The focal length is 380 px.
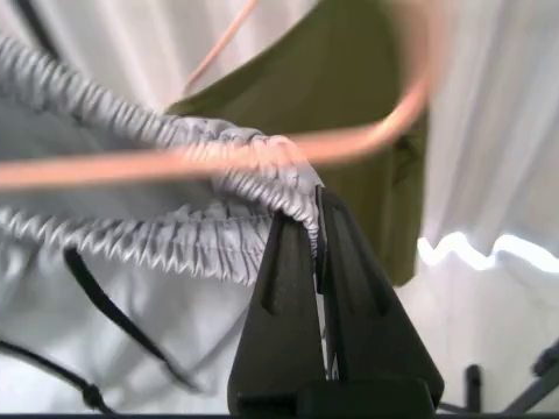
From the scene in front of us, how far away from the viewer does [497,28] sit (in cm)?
83.8

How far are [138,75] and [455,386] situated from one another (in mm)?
1396

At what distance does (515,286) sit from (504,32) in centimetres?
82.1

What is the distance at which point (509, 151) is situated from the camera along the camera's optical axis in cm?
104.1

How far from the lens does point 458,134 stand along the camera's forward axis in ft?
3.44

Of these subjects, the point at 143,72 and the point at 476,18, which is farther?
the point at 143,72

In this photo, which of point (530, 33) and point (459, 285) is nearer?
point (530, 33)

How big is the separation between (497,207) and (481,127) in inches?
12.10

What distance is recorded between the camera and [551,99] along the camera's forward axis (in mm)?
913

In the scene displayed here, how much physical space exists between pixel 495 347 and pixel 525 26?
87.2cm

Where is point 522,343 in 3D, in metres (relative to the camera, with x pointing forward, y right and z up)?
(1.107, 0.723, -0.401)

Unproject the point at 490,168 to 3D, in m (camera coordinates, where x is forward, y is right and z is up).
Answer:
(1.095, 0.620, 0.122)

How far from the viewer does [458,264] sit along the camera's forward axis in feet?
4.32

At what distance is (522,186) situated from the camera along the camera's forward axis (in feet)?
3.68

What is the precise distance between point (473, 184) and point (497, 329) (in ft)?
1.49

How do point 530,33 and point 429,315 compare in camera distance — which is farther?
point 429,315

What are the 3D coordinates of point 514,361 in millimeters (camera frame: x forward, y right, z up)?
(1074, 679, -440)

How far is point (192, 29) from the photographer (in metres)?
1.10

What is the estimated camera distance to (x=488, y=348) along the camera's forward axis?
1106 mm

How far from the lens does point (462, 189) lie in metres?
1.18

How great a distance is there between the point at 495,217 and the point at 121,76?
1351mm
